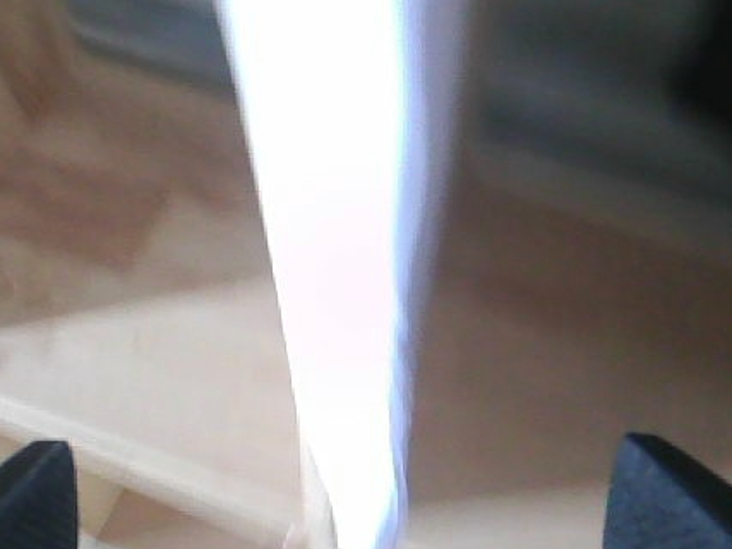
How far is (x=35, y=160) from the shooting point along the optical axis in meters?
0.681

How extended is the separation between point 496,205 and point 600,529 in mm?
245

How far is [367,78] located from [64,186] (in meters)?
0.589

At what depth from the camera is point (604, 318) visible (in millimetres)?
589

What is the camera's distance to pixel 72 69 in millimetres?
717

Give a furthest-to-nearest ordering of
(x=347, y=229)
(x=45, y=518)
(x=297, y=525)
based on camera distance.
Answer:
1. (x=297, y=525)
2. (x=347, y=229)
3. (x=45, y=518)

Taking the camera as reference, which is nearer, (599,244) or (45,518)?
(45,518)

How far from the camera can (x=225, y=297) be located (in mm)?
605

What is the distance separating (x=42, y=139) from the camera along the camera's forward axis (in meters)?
0.692

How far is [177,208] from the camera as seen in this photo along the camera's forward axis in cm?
65.1

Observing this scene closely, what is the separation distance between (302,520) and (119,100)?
0.392m

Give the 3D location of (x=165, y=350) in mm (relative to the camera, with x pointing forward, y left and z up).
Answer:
(587, 139, -53)

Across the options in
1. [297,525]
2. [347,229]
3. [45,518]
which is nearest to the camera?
[45,518]

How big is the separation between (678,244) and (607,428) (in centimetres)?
15.8

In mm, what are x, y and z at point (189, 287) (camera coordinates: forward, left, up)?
(612, 128, -9)

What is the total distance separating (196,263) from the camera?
2.045 feet

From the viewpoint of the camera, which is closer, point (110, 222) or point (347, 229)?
point (347, 229)

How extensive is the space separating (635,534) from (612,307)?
0.501 m

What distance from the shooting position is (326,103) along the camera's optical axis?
0.137 meters

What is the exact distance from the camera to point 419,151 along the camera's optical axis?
0.155 meters

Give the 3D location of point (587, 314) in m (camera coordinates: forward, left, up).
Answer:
(0.589, -0.152, -0.028)

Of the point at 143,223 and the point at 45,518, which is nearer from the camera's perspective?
the point at 45,518
